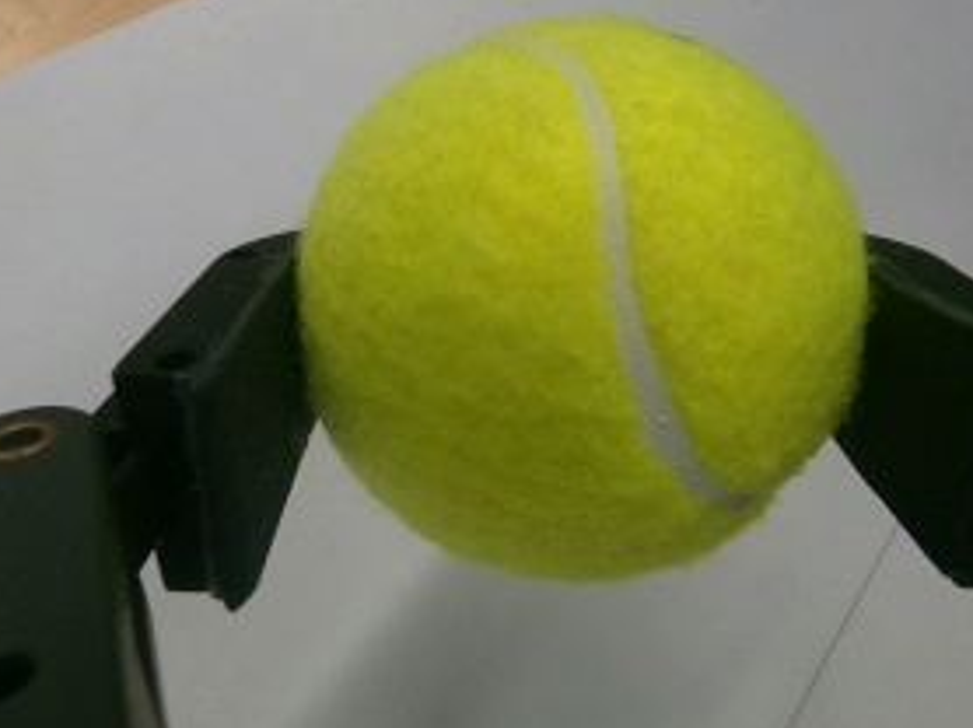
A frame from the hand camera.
The real width of the yellow-green tennis ball at pixel [582, 278] is roughly 5.1 centimeters.
